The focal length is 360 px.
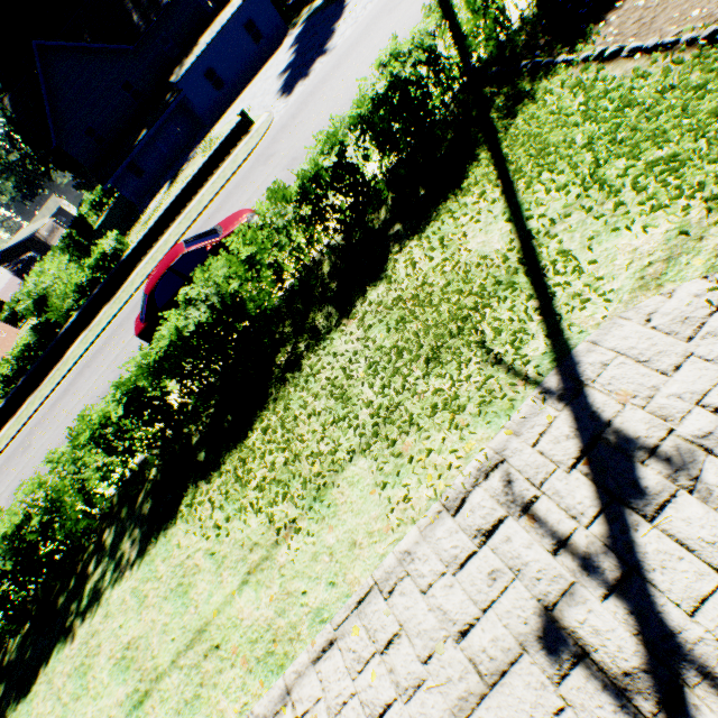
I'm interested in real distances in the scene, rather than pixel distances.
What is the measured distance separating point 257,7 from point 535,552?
40624mm

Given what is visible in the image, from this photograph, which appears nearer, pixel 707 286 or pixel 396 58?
pixel 707 286

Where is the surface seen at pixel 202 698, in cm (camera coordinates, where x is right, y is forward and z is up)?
(-201, 461, -436)

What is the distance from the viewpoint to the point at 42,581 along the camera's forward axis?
7527 millimetres

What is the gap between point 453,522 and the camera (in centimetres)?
385

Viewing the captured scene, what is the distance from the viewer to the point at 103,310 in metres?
19.5

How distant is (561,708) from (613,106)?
718 cm

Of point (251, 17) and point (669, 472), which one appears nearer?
point (669, 472)

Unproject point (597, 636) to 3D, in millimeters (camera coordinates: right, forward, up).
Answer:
(1870, 2816, -2178)

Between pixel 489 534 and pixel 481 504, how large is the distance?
29cm

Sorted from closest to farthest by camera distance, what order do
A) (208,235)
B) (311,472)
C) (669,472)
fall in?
(669,472)
(311,472)
(208,235)

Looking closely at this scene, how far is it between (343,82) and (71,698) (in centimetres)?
1875

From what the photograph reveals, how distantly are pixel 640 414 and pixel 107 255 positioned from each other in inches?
938

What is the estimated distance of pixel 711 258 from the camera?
3617mm

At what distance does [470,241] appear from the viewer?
5.73 m

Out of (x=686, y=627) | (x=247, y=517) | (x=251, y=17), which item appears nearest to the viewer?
(x=686, y=627)

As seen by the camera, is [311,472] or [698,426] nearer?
[698,426]

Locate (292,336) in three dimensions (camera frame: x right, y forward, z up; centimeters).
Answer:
(-136, 734, 47)

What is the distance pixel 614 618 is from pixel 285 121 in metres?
19.3

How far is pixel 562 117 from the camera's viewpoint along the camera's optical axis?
578 cm

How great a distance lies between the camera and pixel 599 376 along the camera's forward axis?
3.70 meters

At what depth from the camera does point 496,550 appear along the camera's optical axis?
349 cm

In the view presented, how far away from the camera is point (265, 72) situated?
88.9 feet
